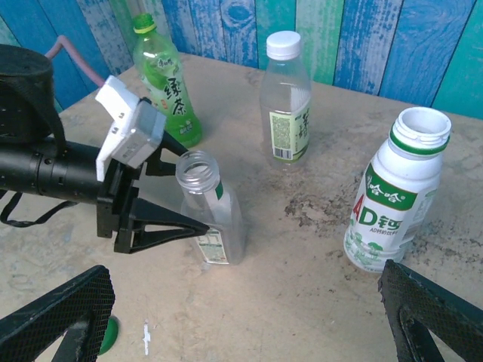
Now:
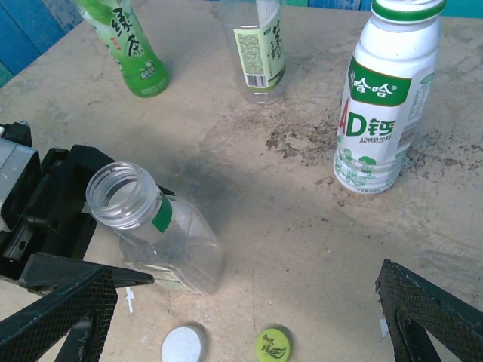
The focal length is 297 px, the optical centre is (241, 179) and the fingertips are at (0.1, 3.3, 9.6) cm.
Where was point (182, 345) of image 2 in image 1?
out of view
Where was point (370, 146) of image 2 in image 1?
[379, 236]
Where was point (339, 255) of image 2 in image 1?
[342, 327]
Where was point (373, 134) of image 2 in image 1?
[382, 227]
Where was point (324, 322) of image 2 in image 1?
out of view
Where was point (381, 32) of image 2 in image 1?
[395, 155]
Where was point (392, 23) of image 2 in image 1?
[404, 152]
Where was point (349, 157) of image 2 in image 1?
[359, 240]
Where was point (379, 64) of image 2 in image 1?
[392, 178]
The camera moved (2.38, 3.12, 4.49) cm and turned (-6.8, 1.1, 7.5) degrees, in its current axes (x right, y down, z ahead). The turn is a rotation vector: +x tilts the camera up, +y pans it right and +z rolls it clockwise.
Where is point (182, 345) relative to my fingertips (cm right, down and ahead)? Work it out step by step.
In image 1: out of view, so can't triangulate
Estimated depth: about 26.1 cm
Right of the camera: about -5.2 cm
Down from the camera: about 14.8 cm
Offset = (right, down, depth) - fingertips = (-5.2, 14.8, 26.1) - (0.1, 3.3, 9.6) = (-5.3, 11.5, 16.5) cm
Is that point where the fingertips would close? no
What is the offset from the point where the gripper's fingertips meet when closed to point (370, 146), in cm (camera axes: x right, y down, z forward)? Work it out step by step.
In image 1: (379, 236)
Lens distortion: small
With the camera's turn undone = (379, 236) rotated by (6.8, -1.1, -7.5) degrees = (374, 182)
Disparity in y = 182 - 146 = 36 px
Pixels from centre = 182 - 179 = 3 px
Depth = (focal length * move down - pixels from centre * move ahead) / disparity = (297 * 3.12 - 3 * 4.49) / 36 = (926.64 - 13.47) / 36 = 913.17 / 36 = 25.4 cm
Right of the camera = (x - centre x) * depth / focal length = (370 - 241) * 25.4 / 297 = 11.0 cm
Down from the camera = (y - centre y) * depth / focal length = (146 - 179) * 25.4 / 297 = -2.8 cm
Offset = (right, down, depth) - fingertips = (11.0, -2.8, 25.4) - (0.1, 3.3, 9.6) = (10.9, -6.1, 15.8) cm
Is that point where the fingertips would close? no
